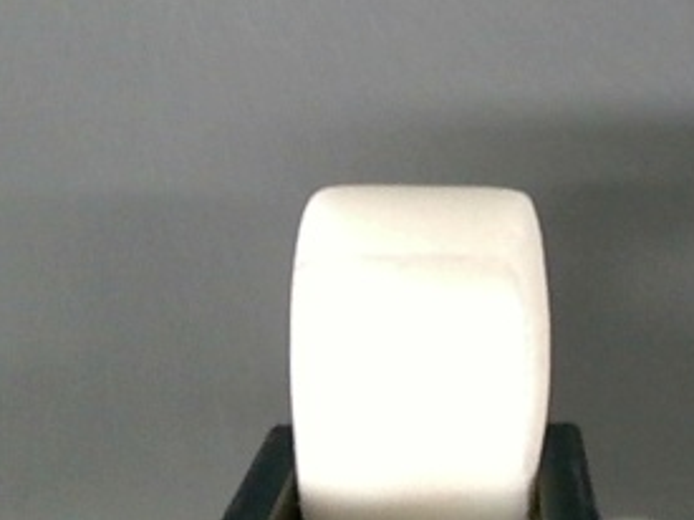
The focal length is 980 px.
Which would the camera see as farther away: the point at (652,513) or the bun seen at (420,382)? the point at (652,513)
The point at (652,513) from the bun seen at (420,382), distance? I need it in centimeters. approximately 15.3 centimeters
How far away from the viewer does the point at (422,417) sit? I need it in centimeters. approximately 14.0 centimeters
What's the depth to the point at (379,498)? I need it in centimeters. approximately 14.4 centimeters
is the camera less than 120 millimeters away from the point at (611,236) no
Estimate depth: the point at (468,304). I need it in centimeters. approximately 13.8 centimeters
